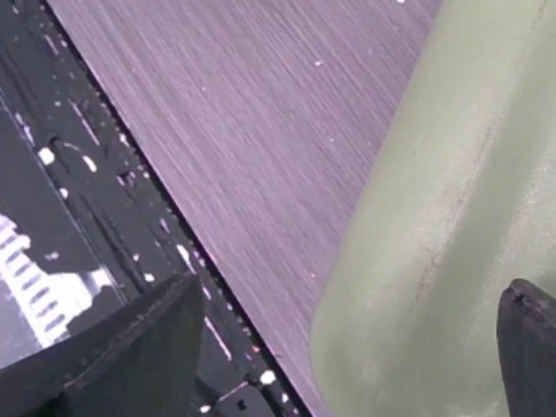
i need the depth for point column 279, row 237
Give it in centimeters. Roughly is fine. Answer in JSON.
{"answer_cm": 44}

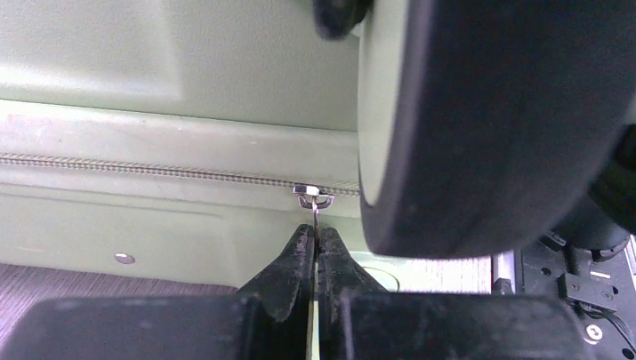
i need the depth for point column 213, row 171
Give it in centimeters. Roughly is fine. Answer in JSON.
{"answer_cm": 12}

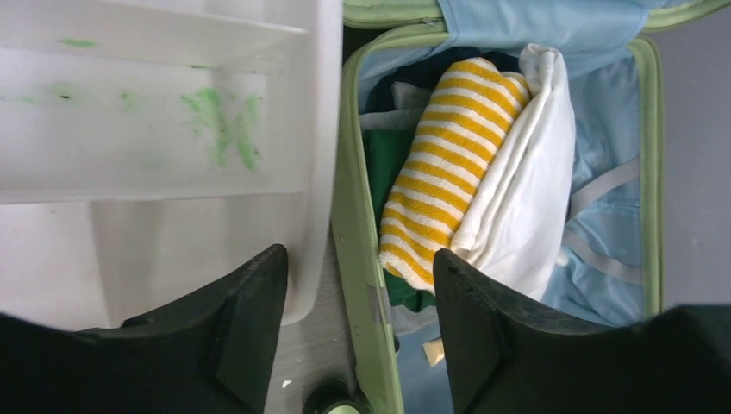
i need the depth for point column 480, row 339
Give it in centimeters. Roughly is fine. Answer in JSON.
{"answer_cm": 9}

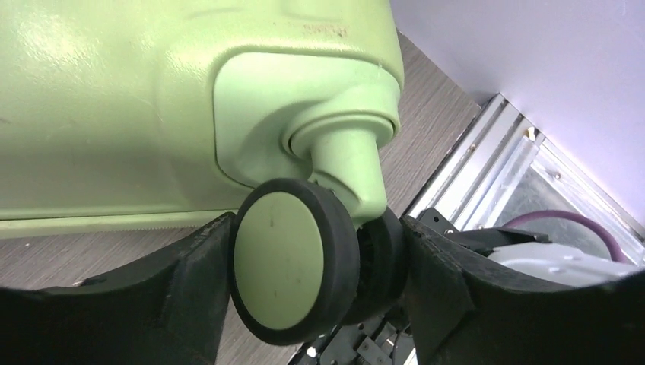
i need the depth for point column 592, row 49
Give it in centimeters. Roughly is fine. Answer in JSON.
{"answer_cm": 35}

